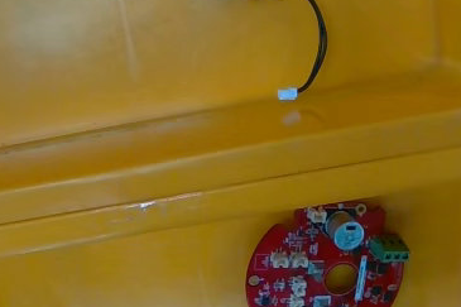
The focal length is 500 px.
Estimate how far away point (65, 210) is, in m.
0.208
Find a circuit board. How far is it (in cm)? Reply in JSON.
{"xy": [287, 279], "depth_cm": 27.1}
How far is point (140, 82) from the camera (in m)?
0.257
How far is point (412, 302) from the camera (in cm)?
29.2
